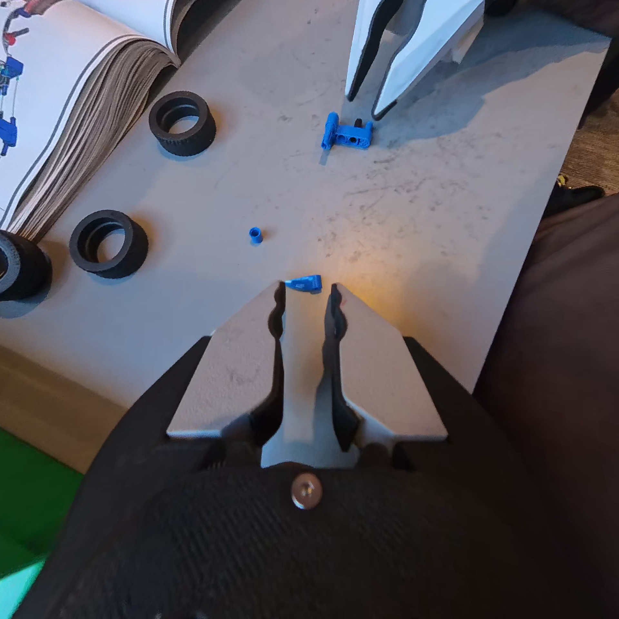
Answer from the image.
Prompt: What's the camera depth reading for the spot at pixel x=60, y=140? (Unit: centimetres) Leave out the unit.
Response: 16.7

Prompt: How far does the camera sit from the spot at pixel x=358, y=234? (Unit: centimetres) Leave out the unit.
Response: 16.8

Prompt: From the camera's viewpoint, is the spot at pixel x=232, y=17 closer in than the spot at pixel x=40, y=105? (Y/N)
Response: N

Prompt: please estimate depth for the spot at pixel x=120, y=354
(Unit: centimetres) Leave out the unit.
Response: 16.1

Prompt: i need the depth for the spot at pixel x=430, y=343
(Unit: centimetres) Leave out the unit.
Response: 15.2

Prompt: How far is the spot at pixel x=60, y=140 to the spot at pixel x=40, y=105? (Unit: centimetres) Leave out the unit.
Response: 2.5

Prompt: Depth to the spot at pixel x=302, y=84, please. (Unit: centimetres) Leave out the unit.
Response: 19.6

